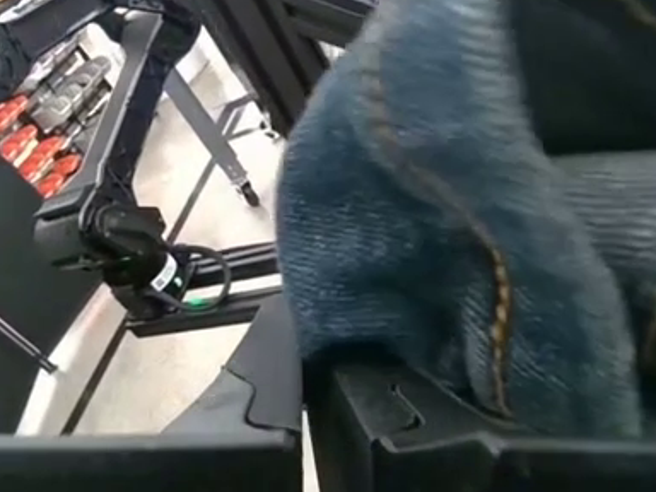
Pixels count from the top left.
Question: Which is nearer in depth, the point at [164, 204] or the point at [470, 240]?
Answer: point at [470, 240]

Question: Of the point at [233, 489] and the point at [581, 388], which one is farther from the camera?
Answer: point at [581, 388]

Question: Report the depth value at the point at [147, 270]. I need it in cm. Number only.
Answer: 49.0

